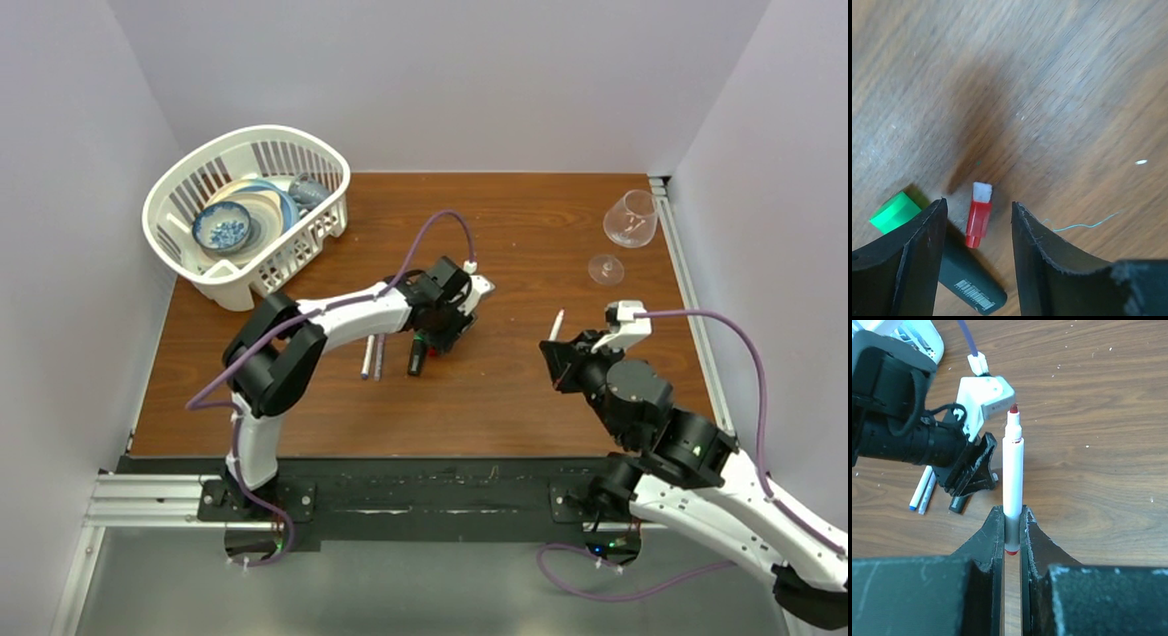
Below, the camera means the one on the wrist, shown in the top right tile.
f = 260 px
Find: distance between gripper tips and the small plastic pen cap located at (979, 216). (Unit: metres) Tell me briefly.
approx 0.010 m

